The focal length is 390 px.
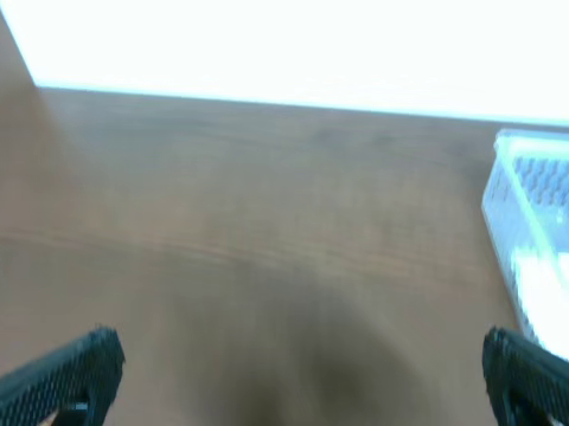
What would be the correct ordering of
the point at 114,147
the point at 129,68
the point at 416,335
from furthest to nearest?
the point at 129,68
the point at 114,147
the point at 416,335

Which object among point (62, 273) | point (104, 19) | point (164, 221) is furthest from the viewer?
point (104, 19)

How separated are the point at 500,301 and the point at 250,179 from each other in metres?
0.31

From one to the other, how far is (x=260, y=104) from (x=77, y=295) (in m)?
0.41

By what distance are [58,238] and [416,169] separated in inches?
17.19

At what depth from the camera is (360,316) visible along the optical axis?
0.35 metres

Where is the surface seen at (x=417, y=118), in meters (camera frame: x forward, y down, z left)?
(0.607, -0.151, -0.214)

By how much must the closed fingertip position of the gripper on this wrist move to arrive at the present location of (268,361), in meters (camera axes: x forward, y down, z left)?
(0.221, 0.088, 0.015)

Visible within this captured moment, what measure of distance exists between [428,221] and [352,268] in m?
0.12

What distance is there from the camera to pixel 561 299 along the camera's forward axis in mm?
262

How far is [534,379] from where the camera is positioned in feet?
0.24

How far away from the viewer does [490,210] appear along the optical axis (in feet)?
1.38

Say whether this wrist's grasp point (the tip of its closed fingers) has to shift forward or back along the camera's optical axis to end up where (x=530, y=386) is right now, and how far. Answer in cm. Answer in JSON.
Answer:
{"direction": "back", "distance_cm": 2.2}

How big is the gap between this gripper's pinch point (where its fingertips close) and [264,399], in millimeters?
228

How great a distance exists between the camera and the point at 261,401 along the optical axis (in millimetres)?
293

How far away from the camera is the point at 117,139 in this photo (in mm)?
563

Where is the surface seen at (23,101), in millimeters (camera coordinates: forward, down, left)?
(651, -187, 434)

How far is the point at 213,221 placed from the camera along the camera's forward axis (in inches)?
17.22

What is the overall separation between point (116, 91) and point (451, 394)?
66.7 centimetres

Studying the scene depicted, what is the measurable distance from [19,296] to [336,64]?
19.74 inches

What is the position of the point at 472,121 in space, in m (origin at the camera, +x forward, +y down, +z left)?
(0.602, -0.147, -0.300)

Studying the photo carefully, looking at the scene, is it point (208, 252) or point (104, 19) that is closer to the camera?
point (208, 252)

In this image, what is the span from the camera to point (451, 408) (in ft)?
0.94

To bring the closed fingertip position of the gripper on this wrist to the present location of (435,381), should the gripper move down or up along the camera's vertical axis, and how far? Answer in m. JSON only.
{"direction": "down", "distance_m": 0.101}

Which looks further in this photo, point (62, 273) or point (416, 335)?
point (62, 273)

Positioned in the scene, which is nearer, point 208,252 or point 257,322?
point 257,322

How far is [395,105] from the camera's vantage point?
2.035 feet
